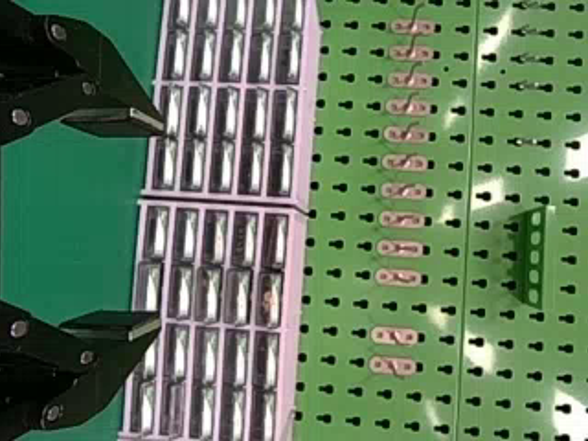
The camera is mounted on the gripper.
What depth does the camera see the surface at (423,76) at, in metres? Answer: 0.688 metres
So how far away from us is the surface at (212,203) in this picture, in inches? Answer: 22.6 inches
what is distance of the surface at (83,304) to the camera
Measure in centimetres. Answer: 47.4 centimetres
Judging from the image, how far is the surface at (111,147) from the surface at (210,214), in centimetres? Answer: 14.7 centimetres
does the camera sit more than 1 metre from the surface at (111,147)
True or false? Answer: false
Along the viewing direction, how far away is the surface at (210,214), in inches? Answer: 22.2 inches
